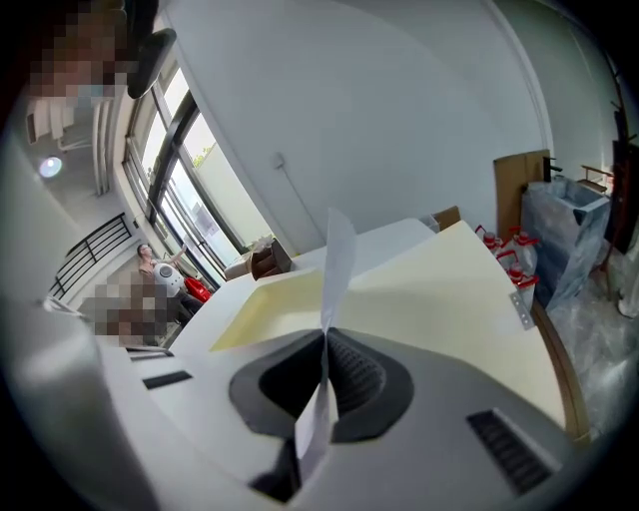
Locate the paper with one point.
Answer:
(337, 268)

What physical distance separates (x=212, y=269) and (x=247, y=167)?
2480 mm

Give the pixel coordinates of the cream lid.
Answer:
(458, 290)

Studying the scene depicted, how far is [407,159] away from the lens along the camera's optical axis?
72.0 cm

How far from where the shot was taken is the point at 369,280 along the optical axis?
0.270 m

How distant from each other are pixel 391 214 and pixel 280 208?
81.6 cm

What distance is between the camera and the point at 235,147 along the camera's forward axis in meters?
0.912

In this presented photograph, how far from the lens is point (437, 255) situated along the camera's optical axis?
7.56 inches

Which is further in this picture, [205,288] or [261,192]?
[205,288]

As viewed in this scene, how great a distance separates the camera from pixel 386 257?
1.106ft

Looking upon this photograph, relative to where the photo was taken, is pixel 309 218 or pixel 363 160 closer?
pixel 363 160

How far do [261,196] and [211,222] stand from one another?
133.5cm

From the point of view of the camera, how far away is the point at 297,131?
78.2 cm

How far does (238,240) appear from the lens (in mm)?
1900

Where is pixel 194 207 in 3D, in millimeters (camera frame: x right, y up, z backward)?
(-1919, 732, -1790)

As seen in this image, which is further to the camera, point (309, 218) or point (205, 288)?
point (205, 288)

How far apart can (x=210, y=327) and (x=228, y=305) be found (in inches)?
4.82

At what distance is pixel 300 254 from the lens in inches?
51.82

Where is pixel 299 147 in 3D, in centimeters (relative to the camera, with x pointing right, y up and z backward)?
(-15.5, 69.8, -83.9)
